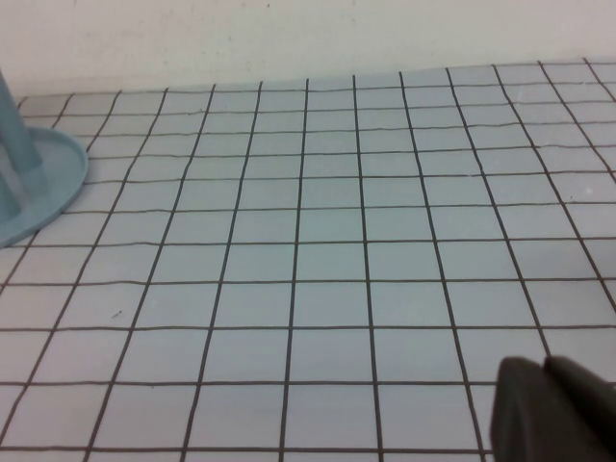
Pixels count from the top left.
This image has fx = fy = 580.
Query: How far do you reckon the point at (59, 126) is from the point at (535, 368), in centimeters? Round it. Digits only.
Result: 44
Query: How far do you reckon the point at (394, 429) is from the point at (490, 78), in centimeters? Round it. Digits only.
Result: 36
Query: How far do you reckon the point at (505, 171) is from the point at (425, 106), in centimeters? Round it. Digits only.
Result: 10
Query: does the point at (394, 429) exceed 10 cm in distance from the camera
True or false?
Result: True.
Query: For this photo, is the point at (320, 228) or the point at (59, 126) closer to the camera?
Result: point at (320, 228)
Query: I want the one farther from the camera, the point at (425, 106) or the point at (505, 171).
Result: point at (425, 106)
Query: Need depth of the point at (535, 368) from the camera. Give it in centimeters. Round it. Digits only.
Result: 11
